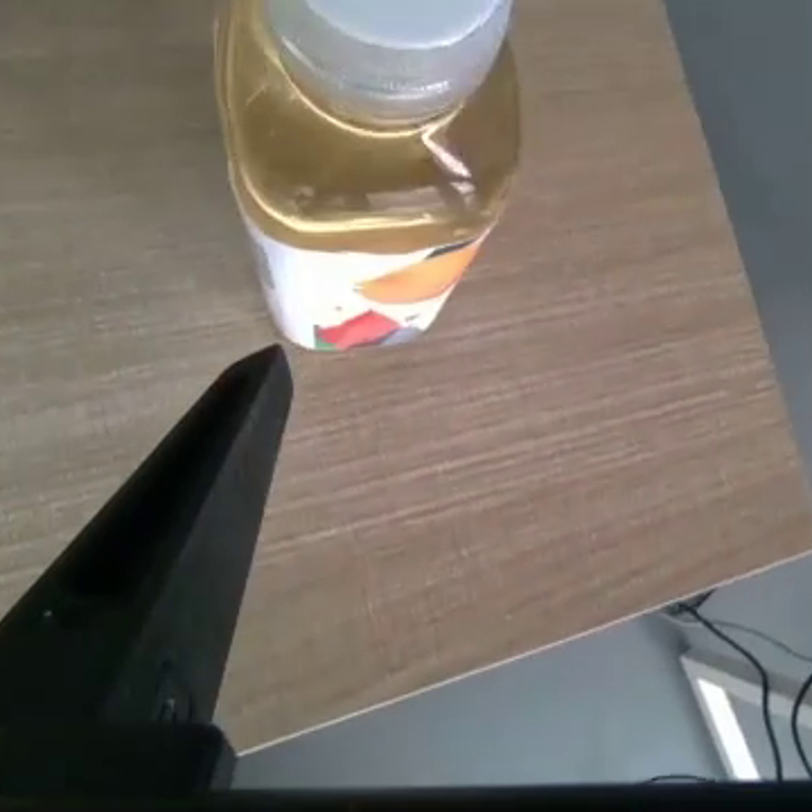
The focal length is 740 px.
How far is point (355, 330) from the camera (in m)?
0.227
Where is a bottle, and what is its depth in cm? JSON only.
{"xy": [364, 82], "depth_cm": 12.0}
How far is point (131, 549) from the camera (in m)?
0.078
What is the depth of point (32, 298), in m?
0.245
